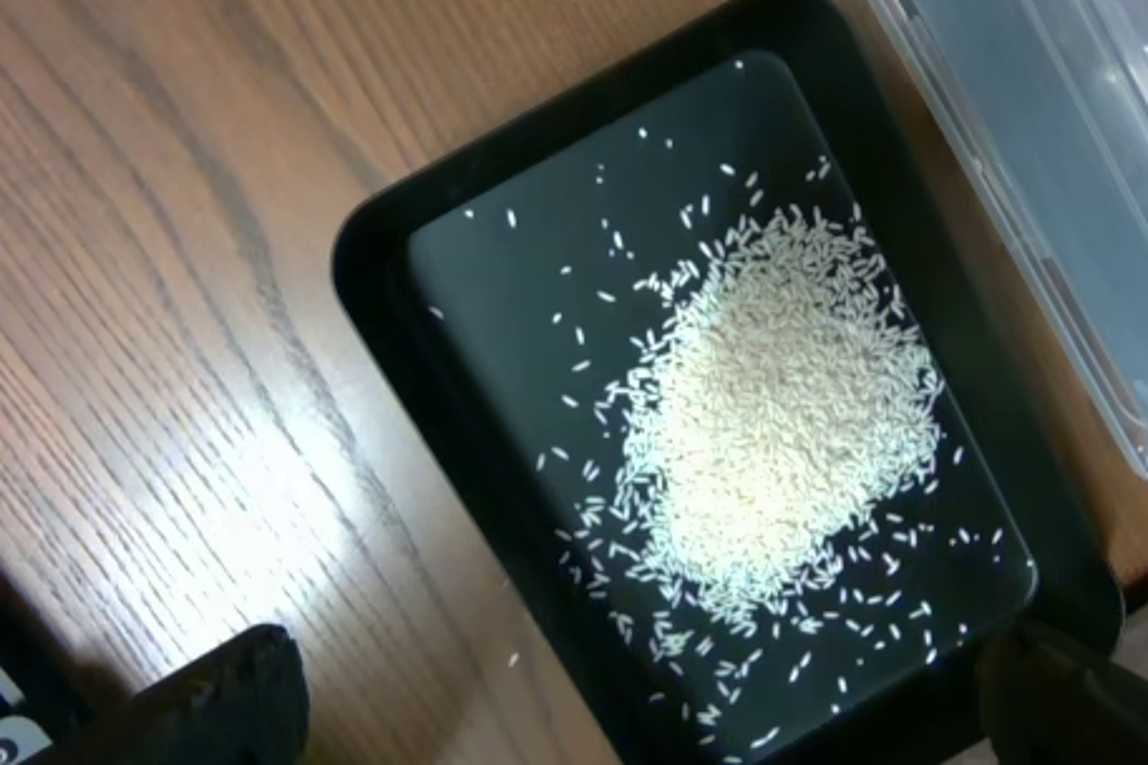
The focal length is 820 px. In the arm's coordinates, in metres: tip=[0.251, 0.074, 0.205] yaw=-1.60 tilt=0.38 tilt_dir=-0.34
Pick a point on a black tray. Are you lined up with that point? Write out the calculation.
Black tray: at (751, 89)
Where the gripper would land: (565, 408)
Offset right in the picture ≈ 0.068 m
Offset up in the picture ≈ 0.118 m
Picture right, in the arm's axes = (cos(yaw), sin(yaw)) = (cos(-1.60), sin(-1.60)) = (-0.029, -1.000)
Picture up, in the arm's axes = (-sin(yaw), cos(yaw)) = (1.000, -0.029)
Move = offset right × picture right + offset up × picture up = 0.068 × (-0.029, -1.000) + 0.118 × (1.000, -0.029) = (0.116, -0.071) m
Target = tip + move = (0.251, 0.074) + (0.116, -0.071) = (0.367, 0.003) m
Distance to move = √(0.116² + (-0.071)²) = 0.136 m
Lined up (within 0.02 m)? 0.136 ≥ 0.02, so no
